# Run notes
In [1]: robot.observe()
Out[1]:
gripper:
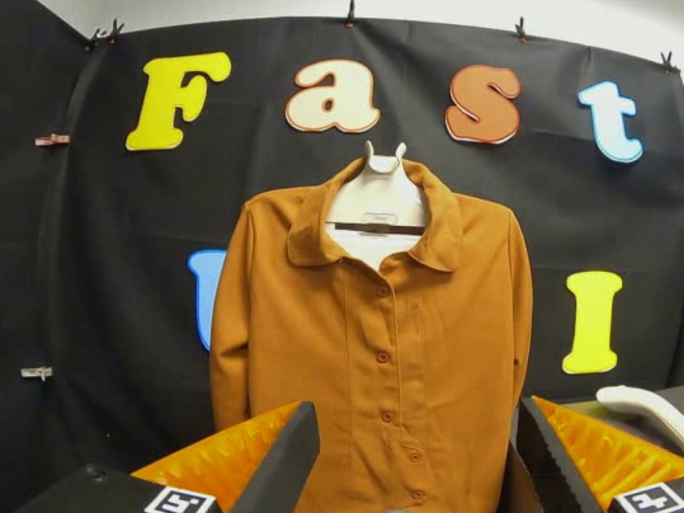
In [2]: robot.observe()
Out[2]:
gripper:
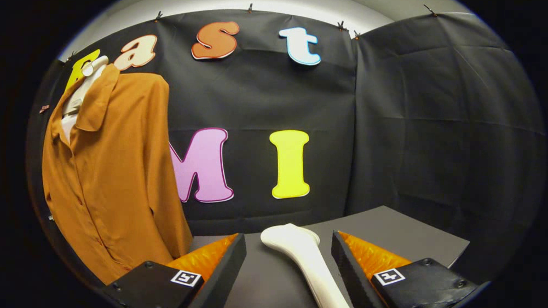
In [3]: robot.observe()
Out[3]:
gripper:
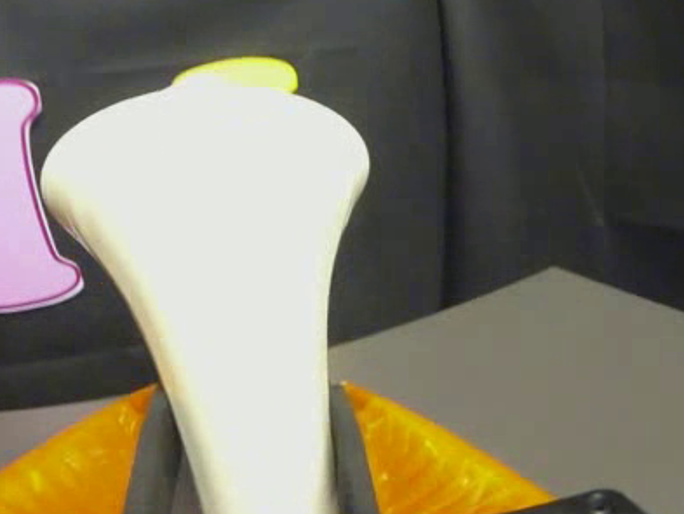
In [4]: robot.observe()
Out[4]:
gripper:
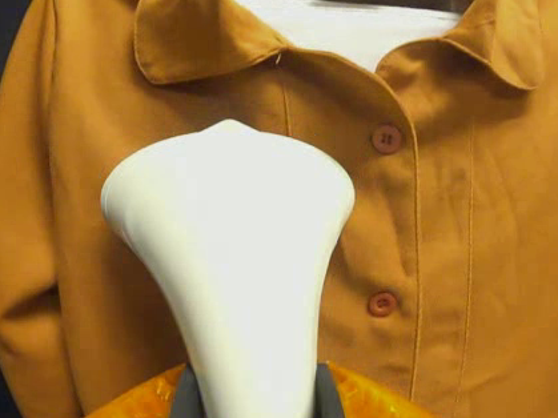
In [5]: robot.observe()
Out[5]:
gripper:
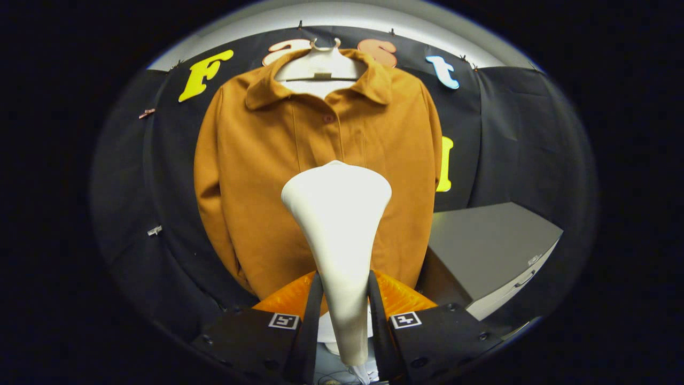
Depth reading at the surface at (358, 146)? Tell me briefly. Close to 240 mm.
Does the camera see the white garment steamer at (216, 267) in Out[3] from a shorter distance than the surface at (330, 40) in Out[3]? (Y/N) Y
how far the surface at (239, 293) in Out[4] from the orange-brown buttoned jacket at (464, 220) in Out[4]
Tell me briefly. Roughly 143 mm in a straight line.
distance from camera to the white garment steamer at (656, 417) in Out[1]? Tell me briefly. 412 mm, roughly.
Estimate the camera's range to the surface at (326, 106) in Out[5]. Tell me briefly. The surface at (326, 106) in Out[5] sits about 199 mm away.
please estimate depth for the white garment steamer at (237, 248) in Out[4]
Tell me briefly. Its depth is about 134 mm.
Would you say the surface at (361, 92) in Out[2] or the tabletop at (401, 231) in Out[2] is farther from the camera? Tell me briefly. I think the surface at (361, 92) in Out[2].
